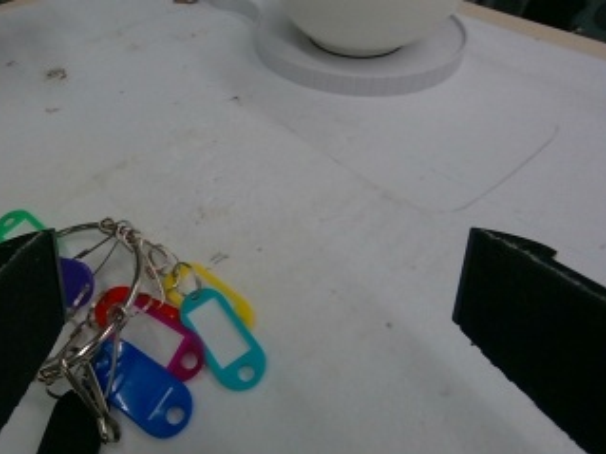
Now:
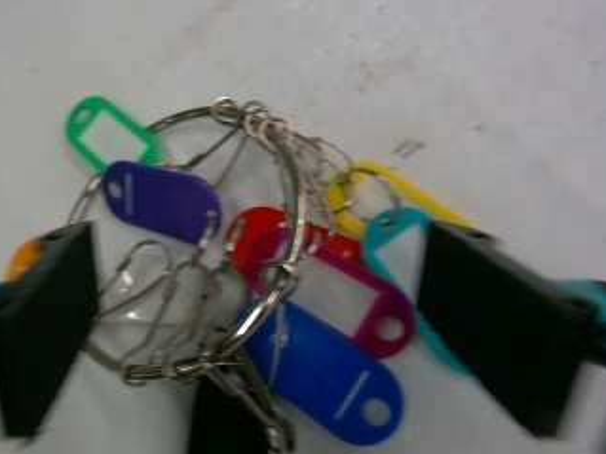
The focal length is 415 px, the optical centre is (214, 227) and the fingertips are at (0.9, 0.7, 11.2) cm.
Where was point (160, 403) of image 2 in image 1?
[29, 417]
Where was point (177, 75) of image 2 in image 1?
[82, 202]
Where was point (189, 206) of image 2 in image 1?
[70, 279]
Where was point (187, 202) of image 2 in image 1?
[70, 276]
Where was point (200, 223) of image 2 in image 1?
[77, 290]
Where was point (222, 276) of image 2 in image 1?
[87, 328]
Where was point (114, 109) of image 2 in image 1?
[33, 219]
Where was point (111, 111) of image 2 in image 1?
[30, 220]
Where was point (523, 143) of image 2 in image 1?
[281, 259]
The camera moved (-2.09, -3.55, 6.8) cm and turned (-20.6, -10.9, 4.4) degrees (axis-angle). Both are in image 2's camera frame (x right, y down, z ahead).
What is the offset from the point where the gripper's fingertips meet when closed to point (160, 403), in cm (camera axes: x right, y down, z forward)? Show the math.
Same point in image 1: (29, 417)
Lens distortion: small
Corrected for the turn = (29, 417) rotated by (20.6, 10.9, -4.4) degrees = (137, 259)
Disparity in y = 259 − 403 = -144 px
Pixels from centre = 259 − 227 = 32 px
Depth = (focal length × move down − pixels from centre × move ahead) / disparity = (415 × (-3.55) − 32 × 6.8) / (-144) = (-1473.25 − 217.6) / (-144) = -1690.85 / (-144) = 11.7 cm
Right of the camera = (x − centre x) × depth / focal length = (160 − 214) × 11.7 / 415 = -1.5 cm
Down from the camera = (y − centre y) × depth / focal length = (403 − 227) × 11.7 / 415 = 5.0 cm
Offset = (right, down, depth) − fingertips = (-1.5, 5.0, 11.7) − (0.9, 0.7, 11.2) = (-2.4, 4.3, 0.5) cm
Between the fingers? no
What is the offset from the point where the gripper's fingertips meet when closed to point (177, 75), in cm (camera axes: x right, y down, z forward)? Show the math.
Same point in image 1: (82, 202)
Lens distortion: small
Corrected for the turn = (82, 202) rotated by (20.6, 10.9, -4.4) degrees = (151, 54)
Disparity in x = 151 − 177 = -26 px
Pixels from centre = 151 − 214 = -63 px
Depth = (focal length × move right − pixels from centre × move ahead) / disparity = (415 × (-2.09) − (-63) × 6.8) / (-26) = (-867.35 − (-428.4)) / (-26) = -438.95 / (-26) = 16.9 cm
Right of the camera = (x − centre x) × depth / focal length = (177 − 214) × 16.9 / 415 = -1.5 cm
Down from the camera = (y − centre y) × depth / focal length = (75 − 227) × 16.9 / 415 = -6.2 cm
Offset = (right, down, depth) − fingertips = (-1.5, -6.2, 16.9) − (0.9, 0.7, 11.2) = (-2.4, -6.9, 5.7) cm
Between the fingers? no
